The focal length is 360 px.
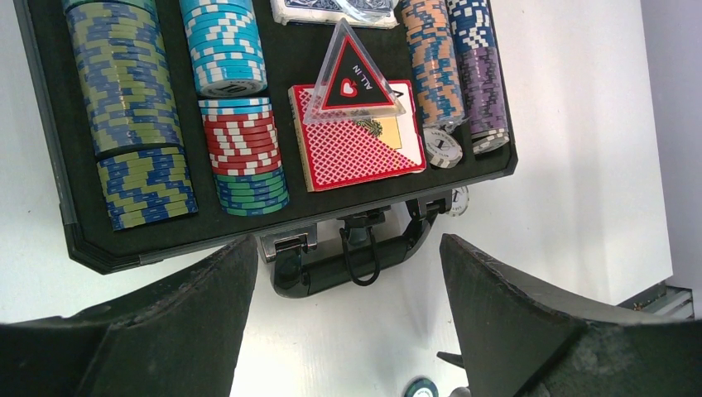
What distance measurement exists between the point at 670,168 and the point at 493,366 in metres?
0.75

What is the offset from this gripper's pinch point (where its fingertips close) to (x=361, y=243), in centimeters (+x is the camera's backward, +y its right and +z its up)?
(-12.2, 0.8, -1.6)

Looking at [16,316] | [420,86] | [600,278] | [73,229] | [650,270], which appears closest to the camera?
[73,229]

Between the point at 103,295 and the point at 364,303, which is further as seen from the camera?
the point at 364,303

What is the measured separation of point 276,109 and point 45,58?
10.8cm

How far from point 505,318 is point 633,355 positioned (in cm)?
3.9

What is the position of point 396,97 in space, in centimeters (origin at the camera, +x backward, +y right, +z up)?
(-23.6, 2.9, 6.8)

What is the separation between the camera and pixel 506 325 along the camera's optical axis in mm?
87

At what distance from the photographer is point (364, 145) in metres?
0.23

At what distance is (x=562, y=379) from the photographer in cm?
6.5

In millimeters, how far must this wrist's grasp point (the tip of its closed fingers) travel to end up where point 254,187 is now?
71

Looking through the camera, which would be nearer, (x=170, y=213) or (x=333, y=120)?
(x=170, y=213)

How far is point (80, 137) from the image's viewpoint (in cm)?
16.6

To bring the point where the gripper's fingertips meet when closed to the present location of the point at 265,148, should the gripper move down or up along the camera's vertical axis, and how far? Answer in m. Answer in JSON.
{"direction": "up", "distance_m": 0.046}

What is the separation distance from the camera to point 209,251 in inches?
9.39

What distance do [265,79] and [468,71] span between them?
0.567 ft

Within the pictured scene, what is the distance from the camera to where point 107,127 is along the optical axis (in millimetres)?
162

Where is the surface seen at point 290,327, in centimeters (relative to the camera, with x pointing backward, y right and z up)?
(-26.5, -4.6, -9.6)

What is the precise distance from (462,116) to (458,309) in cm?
18.3

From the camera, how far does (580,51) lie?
19.38 inches

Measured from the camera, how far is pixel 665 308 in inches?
23.20

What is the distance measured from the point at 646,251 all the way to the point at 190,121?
67.7 centimetres

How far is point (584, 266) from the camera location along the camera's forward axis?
0.47m

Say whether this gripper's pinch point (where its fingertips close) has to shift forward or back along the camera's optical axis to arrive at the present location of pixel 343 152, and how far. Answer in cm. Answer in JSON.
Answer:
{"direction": "forward", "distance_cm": 7.7}

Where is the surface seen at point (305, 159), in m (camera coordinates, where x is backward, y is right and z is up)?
(-0.216, -0.029, 0.025)

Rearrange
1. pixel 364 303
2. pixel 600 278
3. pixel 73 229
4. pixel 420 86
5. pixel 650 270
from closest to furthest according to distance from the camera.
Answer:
1. pixel 73 229
2. pixel 420 86
3. pixel 364 303
4. pixel 600 278
5. pixel 650 270

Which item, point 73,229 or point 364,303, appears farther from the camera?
point 364,303
